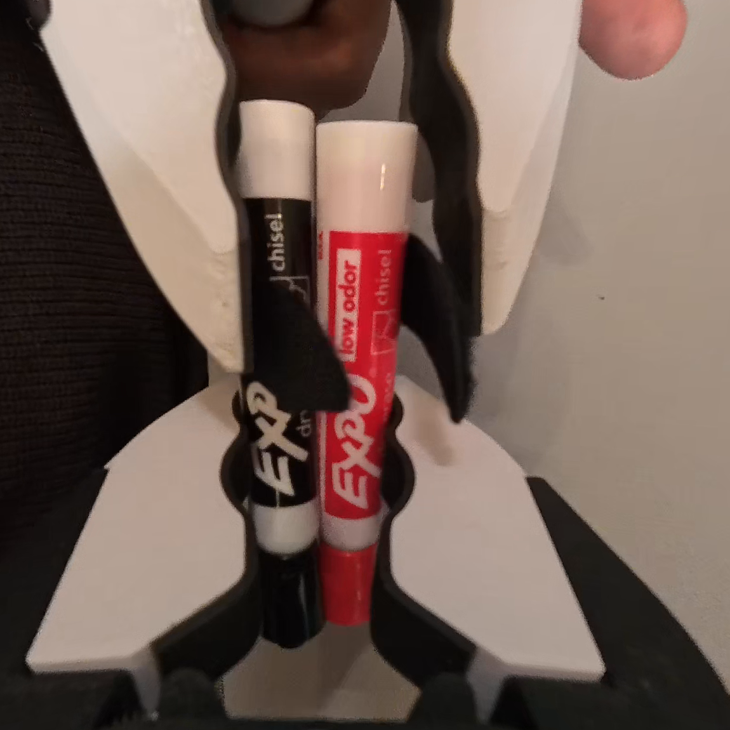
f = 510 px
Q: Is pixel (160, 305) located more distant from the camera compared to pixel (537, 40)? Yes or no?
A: Yes.
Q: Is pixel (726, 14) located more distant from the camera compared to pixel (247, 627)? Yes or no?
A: Yes.
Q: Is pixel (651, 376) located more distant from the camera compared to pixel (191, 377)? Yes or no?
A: No.
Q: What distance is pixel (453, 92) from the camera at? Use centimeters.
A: 8.5 cm.
